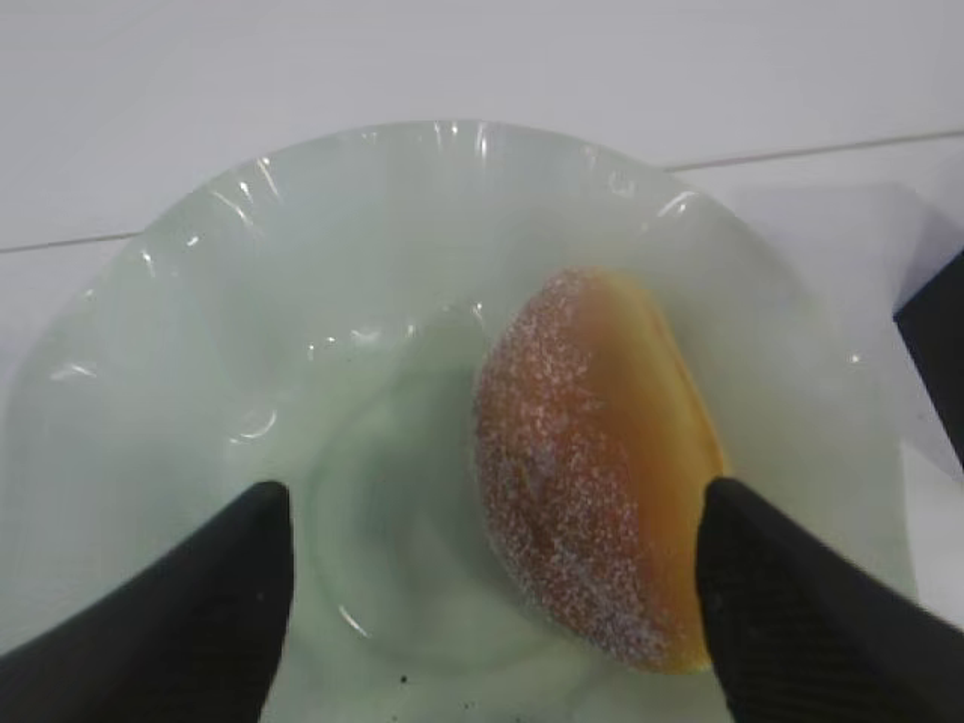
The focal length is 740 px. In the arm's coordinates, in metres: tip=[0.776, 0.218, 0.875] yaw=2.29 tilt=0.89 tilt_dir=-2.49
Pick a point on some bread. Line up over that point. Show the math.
Bread: pixel (595, 460)
Going straight down, the gripper lands at: (461, 628)
Offset right in the image: about 0.027 m
Offset up in the image: about 0.028 m
Image right, in the arm's axes = (cos(yaw), sin(yaw)) = (cos(2.29), sin(2.29)) = (-0.659, 0.752)
Image up, in the arm's axes = (-sin(yaw), cos(yaw)) = (-0.752, -0.659)
Move = offset right * image right + offset up * image up = 0.027 * (-0.659, 0.752) + 0.028 * (-0.752, -0.659) = (-0.039, 0.002) m
Goal = tip + move = (0.776, 0.218) + (-0.039, 0.002) = (0.737, 0.220) m
Distance to move = sqrt((-0.039)^2 + 0.002^2) = 0.039 m
Lined up before moving (within 0.02 m)? 0.039 >= 0.02, so no
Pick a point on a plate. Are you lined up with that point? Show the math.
Plate: pixel (183, 392)
Going straight down, the gripper lands at: (461, 628)
Offset right in the image: about -0.080 m
Offset up in the image: about 0.057 m
Image right, in the arm's axes = (cos(yaw), sin(yaw)) = (cos(2.29), sin(2.29)) = (-0.659, 0.752)
Image up, in the arm's axes = (-sin(yaw), cos(yaw)) = (-0.752, -0.659)
Move = offset right * image right + offset up * image up = -0.080 * (-0.659, 0.752) + 0.057 * (-0.752, -0.659) = (0.010, -0.098) m
Goal = tip + move = (0.776, 0.218) + (0.010, -0.098) = (0.786, 0.120) m
Distance to move = sqrt(0.010^2 + (-0.098)^2) = 0.099 m
Lined up (within 0.02 m)? 0.099 >= 0.02, so no
